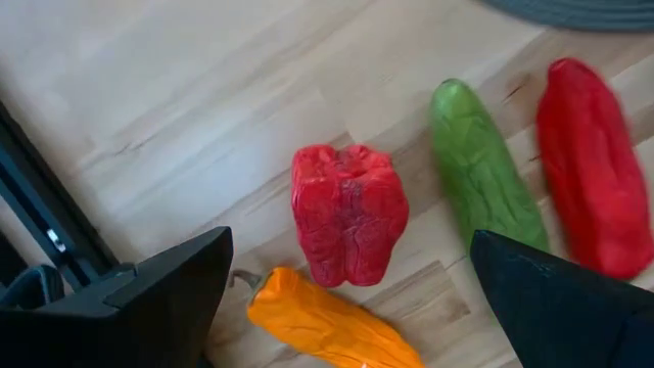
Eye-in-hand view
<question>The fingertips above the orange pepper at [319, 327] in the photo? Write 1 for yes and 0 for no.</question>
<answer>1</answer>
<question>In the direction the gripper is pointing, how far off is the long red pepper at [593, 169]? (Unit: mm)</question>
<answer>approximately 70 millimetres</answer>
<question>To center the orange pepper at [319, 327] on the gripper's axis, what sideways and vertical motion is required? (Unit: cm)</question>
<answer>left 1.6 centimetres / down 8.6 centimetres</answer>
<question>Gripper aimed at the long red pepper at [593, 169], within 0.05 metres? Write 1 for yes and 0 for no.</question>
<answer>0</answer>
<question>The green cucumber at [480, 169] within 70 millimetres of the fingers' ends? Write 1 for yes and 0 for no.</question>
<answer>0</answer>
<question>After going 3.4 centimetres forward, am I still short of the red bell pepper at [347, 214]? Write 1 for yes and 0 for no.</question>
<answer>1</answer>
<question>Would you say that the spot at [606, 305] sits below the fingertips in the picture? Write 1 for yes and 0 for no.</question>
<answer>1</answer>
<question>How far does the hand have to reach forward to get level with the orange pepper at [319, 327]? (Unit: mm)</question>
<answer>approximately 55 millimetres</answer>
